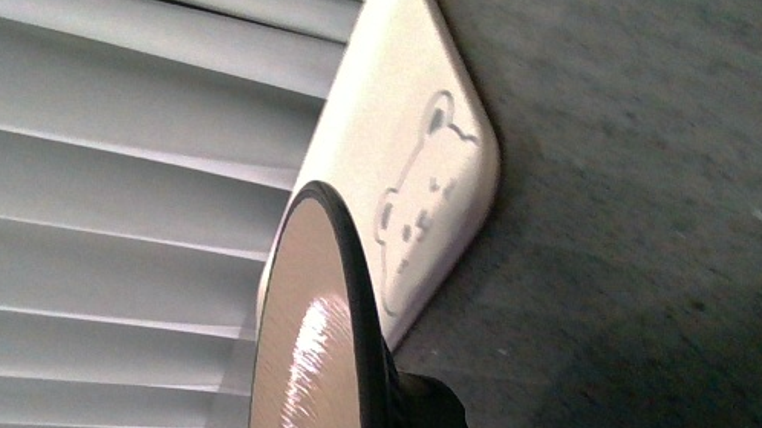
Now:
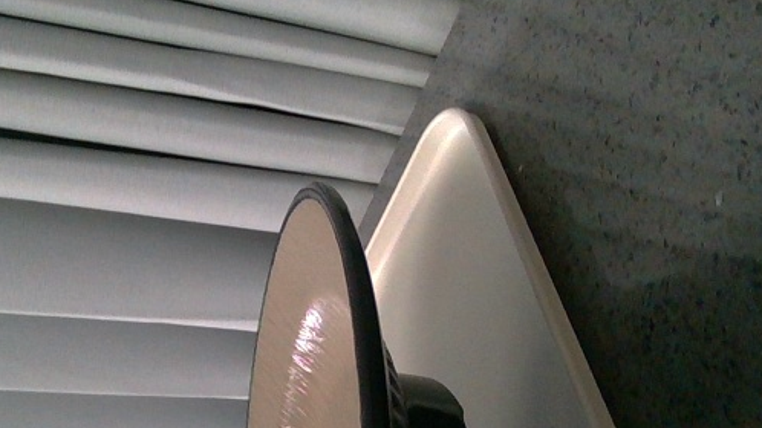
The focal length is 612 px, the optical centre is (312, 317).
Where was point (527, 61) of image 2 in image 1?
out of view
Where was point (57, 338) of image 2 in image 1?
[94, 180]
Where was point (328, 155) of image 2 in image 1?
[313, 8]
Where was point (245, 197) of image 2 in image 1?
[253, 42]
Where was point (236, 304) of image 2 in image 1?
[236, 149]
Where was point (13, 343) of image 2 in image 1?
[59, 181]
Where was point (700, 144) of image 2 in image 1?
out of view
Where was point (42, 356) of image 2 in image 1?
[81, 195]
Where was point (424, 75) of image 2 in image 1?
out of view
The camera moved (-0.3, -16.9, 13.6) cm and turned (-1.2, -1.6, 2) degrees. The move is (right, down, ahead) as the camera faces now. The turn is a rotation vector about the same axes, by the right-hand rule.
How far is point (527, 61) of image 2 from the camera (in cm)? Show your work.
In image 1: out of view, so can't triangulate
Estimated depth ≈ 23.1 cm
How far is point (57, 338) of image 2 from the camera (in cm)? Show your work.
In image 1: (94, 180)
Lens distortion: small
Without the rotation = (94, 180) rotated by (1.2, 1.6, -2) degrees = (107, 175)
Shift in y = 175 − 338 = -163 px
Pixels from centre = 175 − 317 = -142 px
Depth = (focal length × move down − pixels from centre × move ahead) ÷ shift = (612 × (-16.9) − (-142) × 13.6) ÷ (-163) = (-10342.8 − (-1931.2)) ÷ (-163) = -8411.6 ÷ (-163) = 51.6 cm
